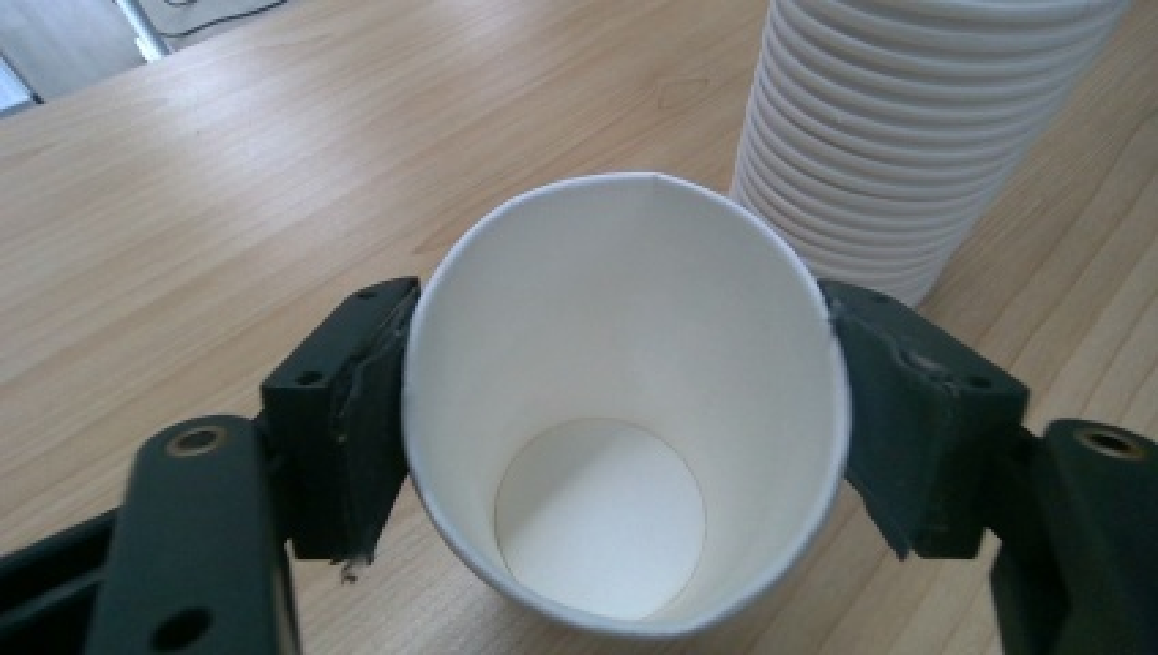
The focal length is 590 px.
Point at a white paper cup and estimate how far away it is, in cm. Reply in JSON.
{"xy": [624, 397], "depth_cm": 14.8}
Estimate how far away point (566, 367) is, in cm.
13.9
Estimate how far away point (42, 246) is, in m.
0.221
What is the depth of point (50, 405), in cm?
18.0
